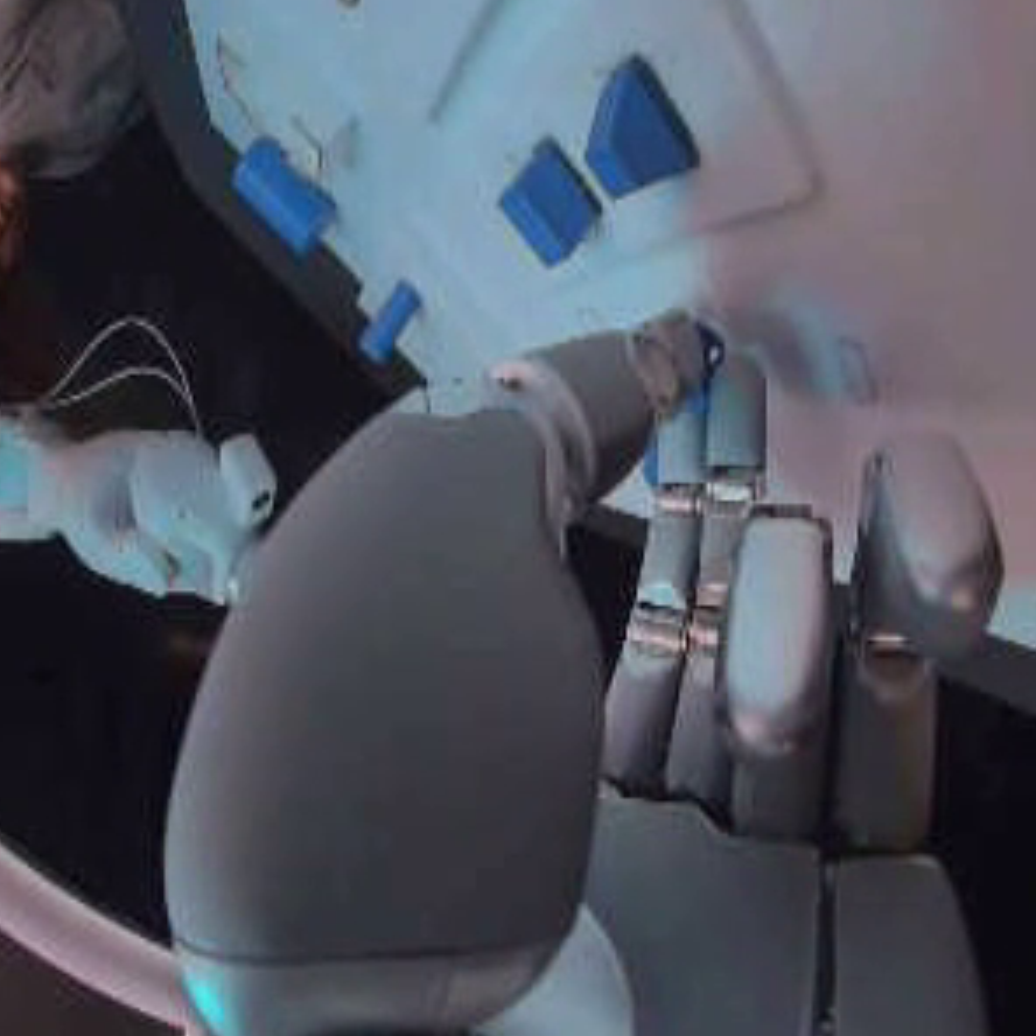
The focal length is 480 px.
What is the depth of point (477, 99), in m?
0.12
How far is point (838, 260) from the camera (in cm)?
9.3
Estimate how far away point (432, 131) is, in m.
0.14
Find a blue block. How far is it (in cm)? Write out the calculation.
Location: (638, 134)
Endpoints: (602, 87), (658, 180)
Apparent span = sqrt((658 - 602)**2 + (180 - 87)**2) = 109 px
Physical span ~ 1.9 cm
Distance from the camera = focal length * physical span / apparent span = 480 * 1.9 / 109 = 8.4 cm
